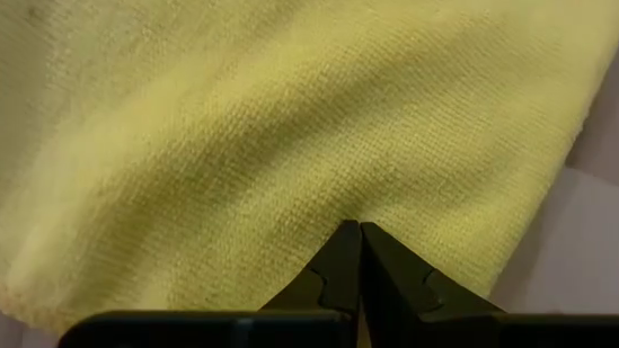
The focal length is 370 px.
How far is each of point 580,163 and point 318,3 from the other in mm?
111

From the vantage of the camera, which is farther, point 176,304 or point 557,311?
point 557,311

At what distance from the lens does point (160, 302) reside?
0.098 m

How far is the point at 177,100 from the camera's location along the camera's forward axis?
0.101 meters

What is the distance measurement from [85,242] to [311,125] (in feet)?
0.215

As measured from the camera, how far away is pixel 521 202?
11.1 cm

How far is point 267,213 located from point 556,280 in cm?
10.6

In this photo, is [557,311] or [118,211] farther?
[557,311]

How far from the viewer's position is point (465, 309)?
0.187ft

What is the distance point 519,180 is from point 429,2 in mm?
64

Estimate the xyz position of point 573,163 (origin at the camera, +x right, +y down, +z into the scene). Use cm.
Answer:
(9.8, -0.4, 12.9)

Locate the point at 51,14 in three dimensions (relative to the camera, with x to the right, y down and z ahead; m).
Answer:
(-0.070, -0.043, 0.103)

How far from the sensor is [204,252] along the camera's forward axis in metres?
0.100

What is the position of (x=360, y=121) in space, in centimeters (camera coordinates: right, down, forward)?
(1.5, -1.6, 10.8)

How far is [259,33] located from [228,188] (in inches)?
1.85

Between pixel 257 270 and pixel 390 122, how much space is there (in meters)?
0.058

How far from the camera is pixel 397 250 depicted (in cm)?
8.2

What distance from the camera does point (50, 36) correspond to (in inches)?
4.04

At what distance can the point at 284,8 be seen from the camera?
0.111 m

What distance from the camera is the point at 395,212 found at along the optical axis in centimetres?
10.7

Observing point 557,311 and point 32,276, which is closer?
point 32,276
